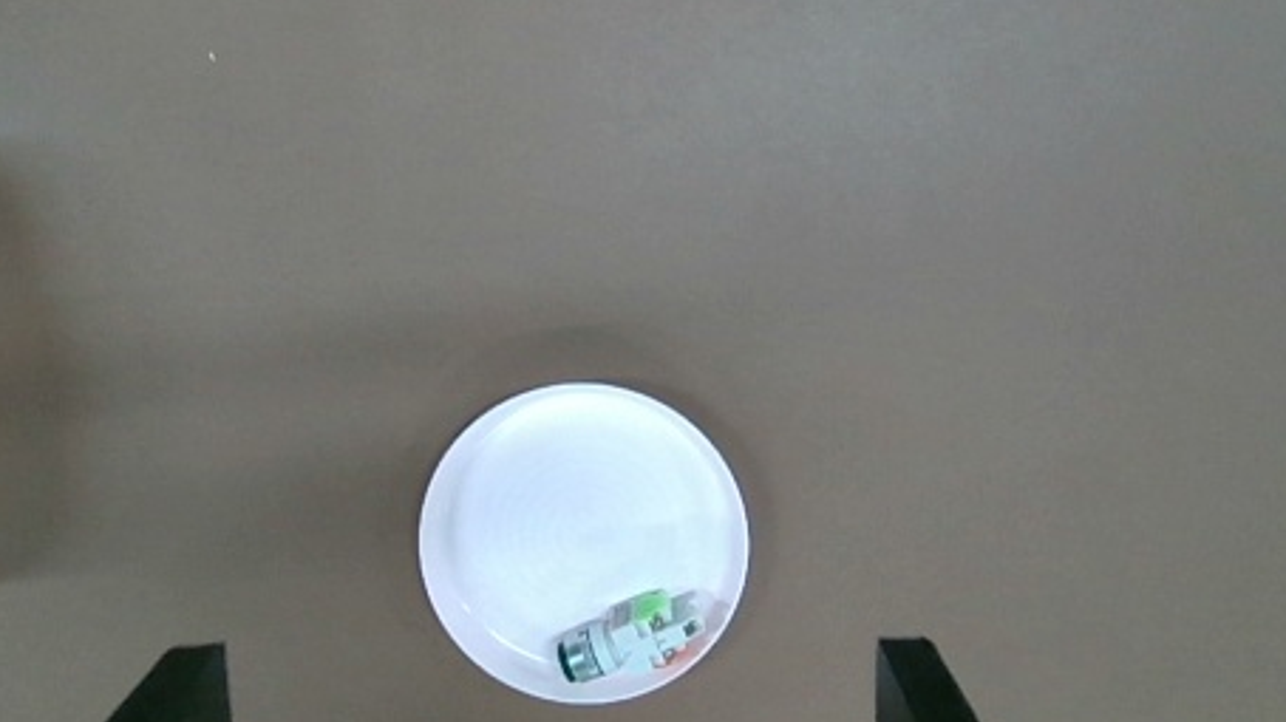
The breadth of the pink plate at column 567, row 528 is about 18.3 cm.
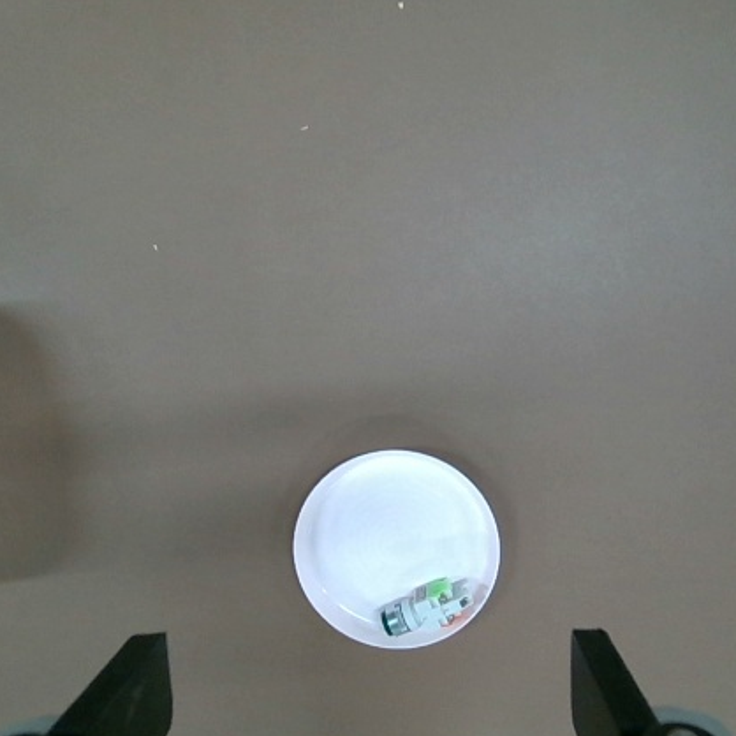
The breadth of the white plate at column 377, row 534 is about 18.3 cm.
